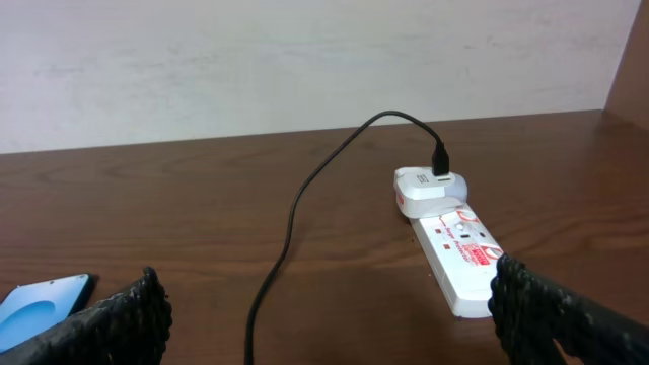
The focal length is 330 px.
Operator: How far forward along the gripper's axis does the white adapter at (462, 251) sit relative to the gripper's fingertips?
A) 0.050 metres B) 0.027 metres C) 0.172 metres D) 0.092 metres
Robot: C) 0.172 metres
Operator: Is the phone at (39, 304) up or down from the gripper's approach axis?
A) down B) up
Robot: A) down
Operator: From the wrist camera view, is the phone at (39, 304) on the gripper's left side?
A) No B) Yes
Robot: B) Yes
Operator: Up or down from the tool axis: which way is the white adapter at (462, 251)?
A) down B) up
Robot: A) down
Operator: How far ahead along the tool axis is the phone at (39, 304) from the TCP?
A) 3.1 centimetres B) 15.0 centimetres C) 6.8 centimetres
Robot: B) 15.0 centimetres
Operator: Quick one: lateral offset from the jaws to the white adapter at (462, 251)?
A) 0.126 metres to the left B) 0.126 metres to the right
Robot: B) 0.126 metres to the right
